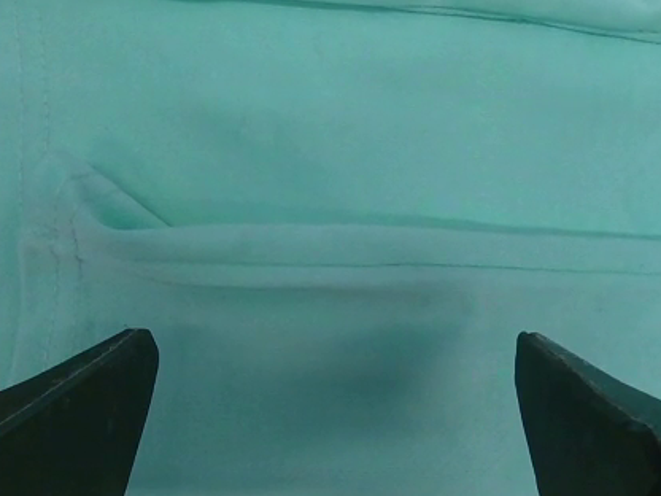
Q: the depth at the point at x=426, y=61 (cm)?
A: 19.4 centimeters
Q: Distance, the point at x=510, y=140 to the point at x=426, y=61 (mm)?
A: 37 millimeters
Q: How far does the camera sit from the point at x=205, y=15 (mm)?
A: 185 millimeters
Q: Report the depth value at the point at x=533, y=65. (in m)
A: 0.196 meters
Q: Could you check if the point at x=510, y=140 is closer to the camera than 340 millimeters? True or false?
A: True
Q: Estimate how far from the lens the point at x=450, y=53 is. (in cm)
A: 19.5 centimeters
